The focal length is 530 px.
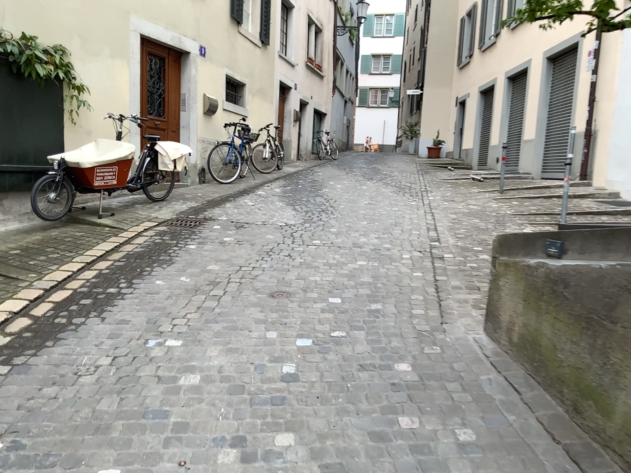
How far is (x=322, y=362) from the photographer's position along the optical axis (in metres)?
2.87

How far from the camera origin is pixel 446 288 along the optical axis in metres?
4.05

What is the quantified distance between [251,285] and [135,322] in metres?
0.97

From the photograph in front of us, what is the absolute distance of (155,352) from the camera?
9.75ft

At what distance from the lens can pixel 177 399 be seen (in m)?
2.51

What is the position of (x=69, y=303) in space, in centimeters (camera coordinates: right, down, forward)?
(-167, 46, 364)

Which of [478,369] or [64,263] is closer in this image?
[478,369]

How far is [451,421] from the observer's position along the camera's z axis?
236 cm

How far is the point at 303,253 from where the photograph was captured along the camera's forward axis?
494 cm

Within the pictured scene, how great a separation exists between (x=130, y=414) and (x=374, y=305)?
5.99ft

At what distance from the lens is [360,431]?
7.51 feet

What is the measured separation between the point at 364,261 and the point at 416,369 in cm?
200

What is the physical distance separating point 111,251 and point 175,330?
1.86 m

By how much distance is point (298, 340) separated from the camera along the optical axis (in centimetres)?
313

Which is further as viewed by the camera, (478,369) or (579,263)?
(478,369)

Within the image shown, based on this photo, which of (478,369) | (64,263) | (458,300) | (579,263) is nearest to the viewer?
(579,263)

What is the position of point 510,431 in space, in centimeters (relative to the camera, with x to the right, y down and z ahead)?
(87, 85, 229)

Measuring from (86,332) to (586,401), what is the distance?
2731mm

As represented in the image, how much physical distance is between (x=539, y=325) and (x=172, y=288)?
2560mm

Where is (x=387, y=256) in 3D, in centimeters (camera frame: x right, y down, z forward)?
(72, 18, 492)

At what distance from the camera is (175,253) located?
483cm

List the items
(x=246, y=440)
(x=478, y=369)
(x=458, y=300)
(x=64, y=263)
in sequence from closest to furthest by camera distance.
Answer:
(x=246, y=440), (x=478, y=369), (x=458, y=300), (x=64, y=263)

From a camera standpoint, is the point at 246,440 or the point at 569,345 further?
the point at 569,345
